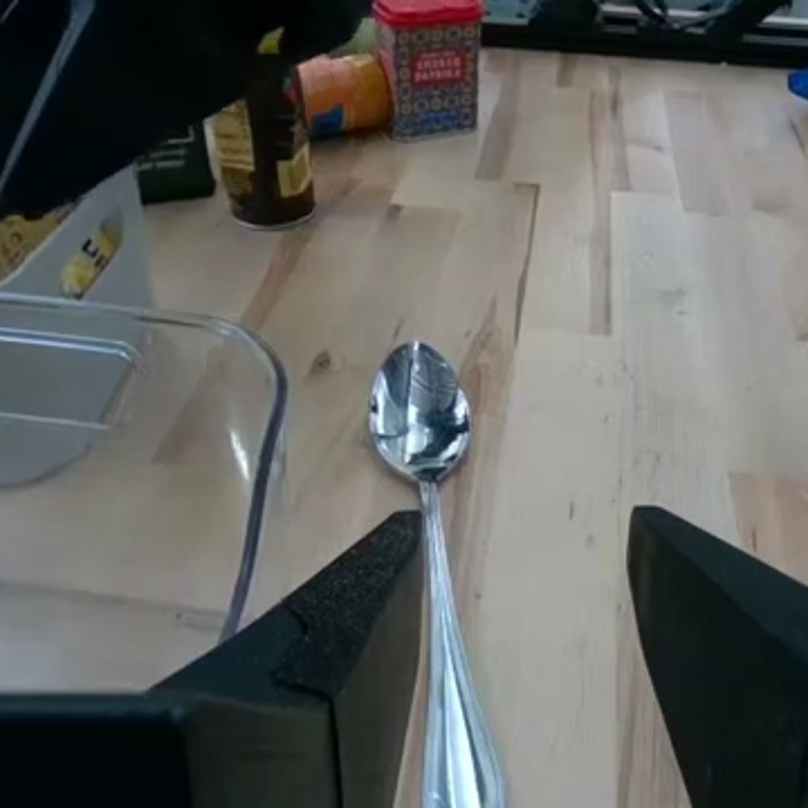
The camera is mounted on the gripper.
Left of the end effector or right of it, where's the spoon at pixel (423, 416)?
Left.
How far does the hand need to go straight ahead to be even with the spoon at pixel (423, 416)?
6.3 inches.
